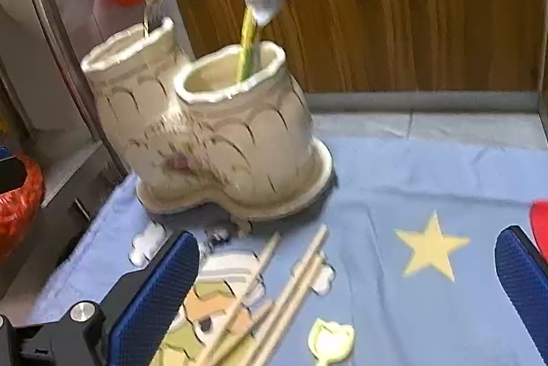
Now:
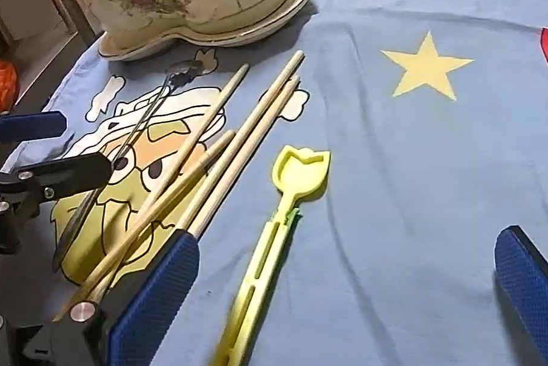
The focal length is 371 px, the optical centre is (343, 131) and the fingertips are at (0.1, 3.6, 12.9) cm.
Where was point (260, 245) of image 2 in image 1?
out of view
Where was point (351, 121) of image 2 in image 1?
[371, 305]
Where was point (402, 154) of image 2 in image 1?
[411, 330]
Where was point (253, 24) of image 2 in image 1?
[284, 201]
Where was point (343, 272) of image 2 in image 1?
out of view
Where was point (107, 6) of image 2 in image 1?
[149, 169]
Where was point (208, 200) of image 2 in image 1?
[257, 359]
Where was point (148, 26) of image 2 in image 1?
[186, 187]
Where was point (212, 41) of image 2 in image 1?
[248, 213]
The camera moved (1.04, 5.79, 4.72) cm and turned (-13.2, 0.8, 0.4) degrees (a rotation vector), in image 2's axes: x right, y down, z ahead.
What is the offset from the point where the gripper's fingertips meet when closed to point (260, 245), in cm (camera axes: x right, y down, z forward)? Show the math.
Match in image 1: out of view, so can't triangulate
Depth ≈ 14.1 cm
Right of the camera ≈ -3.3 cm
Down from the camera ≈ 4.6 cm
From the fingertips = (right, down, depth) - fingertips = (-3.3, 4.6, 14.1) - (0.1, 3.6, 12.9) = (-3.4, 1.0, 1.2) cm
Would the fingertips close on that exact spot? maybe
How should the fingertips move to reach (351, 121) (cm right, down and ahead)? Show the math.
Match in image 1: (371, 305)
Lens distortion: too large to triangulate
Depth ≈ 18.4 cm
Right of the camera = (x - centre x) * depth / focal length = (351 - 343) * 18.4 / 371 = 0.4 cm
Down from the camera = (y - centre y) * depth / focal length = (121 - 131) * 18.4 / 371 = -0.5 cm
From the fingertips = (right, down, depth) - fingertips = (0.4, -0.5, 18.4) - (0.1, 3.6, 12.9) = (0.3, -4.1, 5.5) cm
Would the fingertips close on that exact spot? no
